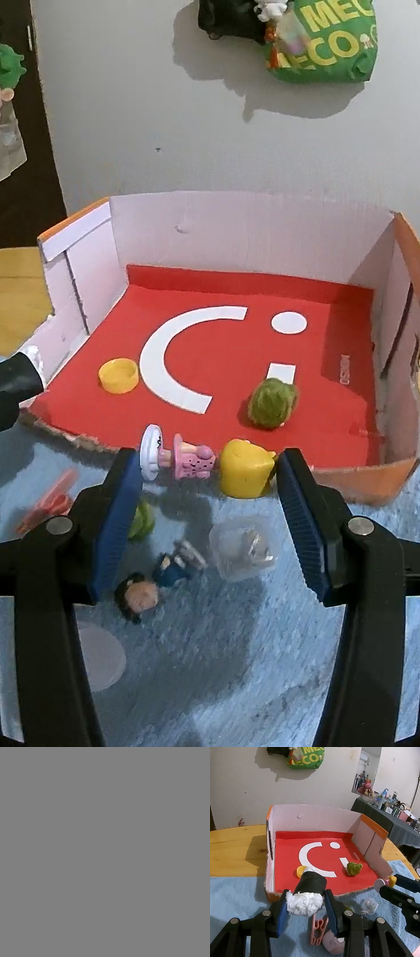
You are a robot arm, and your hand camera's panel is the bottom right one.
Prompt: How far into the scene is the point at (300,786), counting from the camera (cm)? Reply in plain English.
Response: It's about 104.6 cm away.

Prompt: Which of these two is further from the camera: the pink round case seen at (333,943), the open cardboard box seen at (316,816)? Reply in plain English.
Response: the open cardboard box

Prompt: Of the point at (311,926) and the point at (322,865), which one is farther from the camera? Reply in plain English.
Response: I'd go with the point at (322,865).

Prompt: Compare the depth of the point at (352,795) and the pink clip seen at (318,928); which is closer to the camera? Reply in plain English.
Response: The pink clip seen at (318,928) is nearer the lens.

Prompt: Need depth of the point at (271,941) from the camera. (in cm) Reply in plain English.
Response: About 12.1 cm.

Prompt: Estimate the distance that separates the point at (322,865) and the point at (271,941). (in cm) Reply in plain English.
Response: Somewhere around 19.7 cm.

